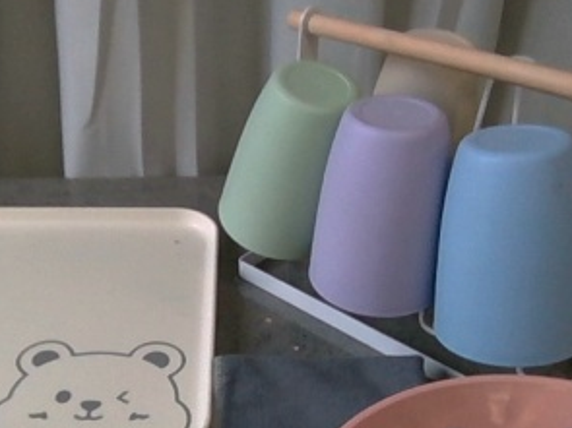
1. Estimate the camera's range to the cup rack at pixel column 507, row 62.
The cup rack at pixel column 507, row 62 lies at roughly 44.1 centimeters from the camera.
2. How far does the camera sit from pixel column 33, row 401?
The distance between the camera and pixel column 33, row 401 comes out to 42.7 centimeters.
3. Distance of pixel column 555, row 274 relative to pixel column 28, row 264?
The distance from pixel column 28, row 264 to pixel column 555, row 274 is 36.3 centimeters.
